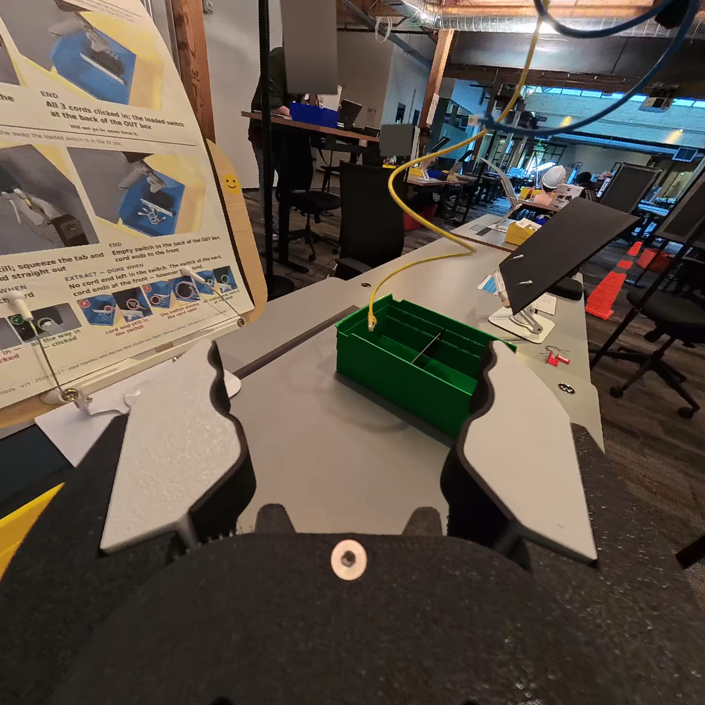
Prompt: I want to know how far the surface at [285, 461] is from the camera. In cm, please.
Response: about 40 cm

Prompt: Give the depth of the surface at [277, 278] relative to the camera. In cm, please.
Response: about 237 cm

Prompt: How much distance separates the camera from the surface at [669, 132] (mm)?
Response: about 4909 mm

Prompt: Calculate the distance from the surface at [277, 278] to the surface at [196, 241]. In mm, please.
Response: about 2098 mm

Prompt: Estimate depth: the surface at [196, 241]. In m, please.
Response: about 0.36 m

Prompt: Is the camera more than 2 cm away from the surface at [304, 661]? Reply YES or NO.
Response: YES

